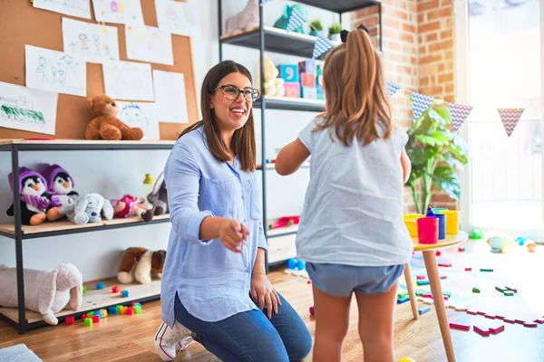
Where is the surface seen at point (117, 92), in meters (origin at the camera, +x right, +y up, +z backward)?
(-0.85, 0.49, -3.03)

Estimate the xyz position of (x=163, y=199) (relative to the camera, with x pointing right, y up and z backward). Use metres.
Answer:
(-0.60, -0.10, -3.06)

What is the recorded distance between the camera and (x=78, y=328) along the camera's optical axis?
242 cm

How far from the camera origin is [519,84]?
4.36 metres

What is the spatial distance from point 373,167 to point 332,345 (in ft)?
1.45

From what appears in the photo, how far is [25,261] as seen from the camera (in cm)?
281

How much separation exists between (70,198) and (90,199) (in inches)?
6.0

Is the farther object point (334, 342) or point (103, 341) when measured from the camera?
point (103, 341)

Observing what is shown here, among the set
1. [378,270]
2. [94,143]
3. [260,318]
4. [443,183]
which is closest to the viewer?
[378,270]

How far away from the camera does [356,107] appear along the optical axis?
1.29m

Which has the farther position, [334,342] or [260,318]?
[260,318]

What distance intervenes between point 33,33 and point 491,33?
3.50 metres

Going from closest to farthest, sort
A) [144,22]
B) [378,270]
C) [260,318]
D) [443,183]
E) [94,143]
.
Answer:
[378,270]
[260,318]
[94,143]
[144,22]
[443,183]

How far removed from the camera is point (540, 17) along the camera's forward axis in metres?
4.21

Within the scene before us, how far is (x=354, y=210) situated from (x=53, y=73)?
2.10 meters

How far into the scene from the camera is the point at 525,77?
4.33 m

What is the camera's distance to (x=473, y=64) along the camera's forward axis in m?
4.62

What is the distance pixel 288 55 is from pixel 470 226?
2.14 m

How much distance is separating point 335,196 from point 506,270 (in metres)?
2.42

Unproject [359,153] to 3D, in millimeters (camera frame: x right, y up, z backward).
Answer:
(205, 65, -1293)

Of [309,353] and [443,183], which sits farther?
[443,183]

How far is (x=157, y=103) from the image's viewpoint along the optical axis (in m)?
3.20

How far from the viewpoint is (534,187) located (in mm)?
4344
